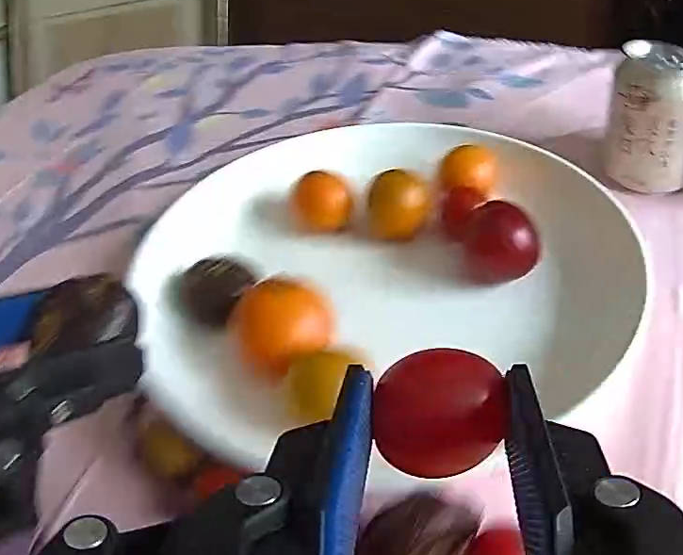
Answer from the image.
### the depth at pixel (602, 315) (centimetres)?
It's about 24.6 centimetres away.

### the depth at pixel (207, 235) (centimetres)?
It's about 32.7 centimetres away.

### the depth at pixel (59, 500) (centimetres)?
It's about 22.6 centimetres away.

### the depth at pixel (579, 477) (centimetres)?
It's about 8.1 centimetres away.

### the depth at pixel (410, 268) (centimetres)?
It's about 30.8 centimetres away.

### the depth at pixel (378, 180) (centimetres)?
It's about 31.3 centimetres away.

